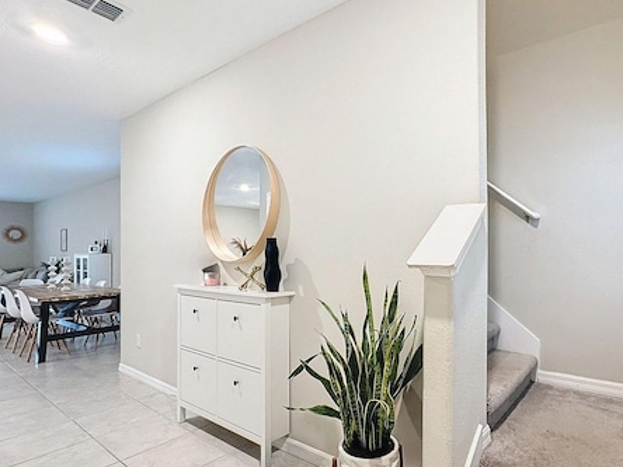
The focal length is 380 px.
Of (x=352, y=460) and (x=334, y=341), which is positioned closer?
(x=352, y=460)

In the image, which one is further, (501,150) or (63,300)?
(63,300)

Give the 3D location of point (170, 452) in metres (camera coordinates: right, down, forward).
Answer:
(-0.80, 1.28, 2.26)

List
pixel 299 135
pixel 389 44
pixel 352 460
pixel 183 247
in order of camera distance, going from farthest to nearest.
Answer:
pixel 183 247 → pixel 299 135 → pixel 389 44 → pixel 352 460

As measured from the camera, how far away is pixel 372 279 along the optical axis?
1.81m

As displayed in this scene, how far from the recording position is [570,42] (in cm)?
218

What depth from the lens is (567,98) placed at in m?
2.19

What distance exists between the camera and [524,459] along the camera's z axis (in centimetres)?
135

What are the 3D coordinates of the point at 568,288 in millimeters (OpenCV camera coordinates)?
(1613, 342, 2132)

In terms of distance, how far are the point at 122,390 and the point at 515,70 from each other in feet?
12.9

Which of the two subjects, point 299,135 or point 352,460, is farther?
point 299,135

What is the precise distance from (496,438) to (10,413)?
11.0ft

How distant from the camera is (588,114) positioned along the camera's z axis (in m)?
2.10

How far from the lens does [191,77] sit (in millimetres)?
3037

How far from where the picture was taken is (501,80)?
248 centimetres

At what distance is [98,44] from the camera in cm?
265

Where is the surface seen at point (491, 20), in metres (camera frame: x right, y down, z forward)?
(1.11, -1.29, 2.23)

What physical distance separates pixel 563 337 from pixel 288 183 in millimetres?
1951

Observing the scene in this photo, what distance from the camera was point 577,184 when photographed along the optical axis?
7.00 feet

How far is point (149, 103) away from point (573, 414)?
3866mm

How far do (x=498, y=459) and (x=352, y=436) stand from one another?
23.4 inches

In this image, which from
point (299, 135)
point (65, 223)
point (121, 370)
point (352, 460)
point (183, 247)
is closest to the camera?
point (352, 460)

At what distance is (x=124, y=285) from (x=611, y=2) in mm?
4317
